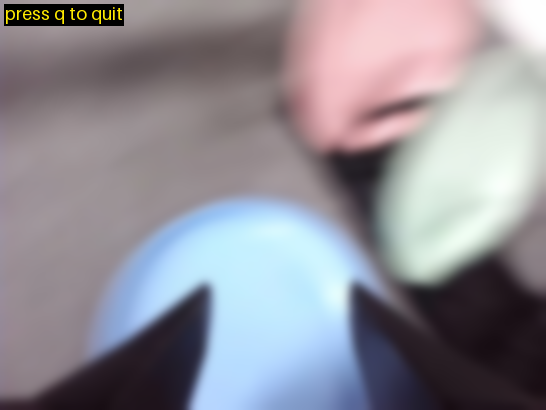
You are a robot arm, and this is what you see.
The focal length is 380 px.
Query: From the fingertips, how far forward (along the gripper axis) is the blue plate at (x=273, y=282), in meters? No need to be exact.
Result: 0.16
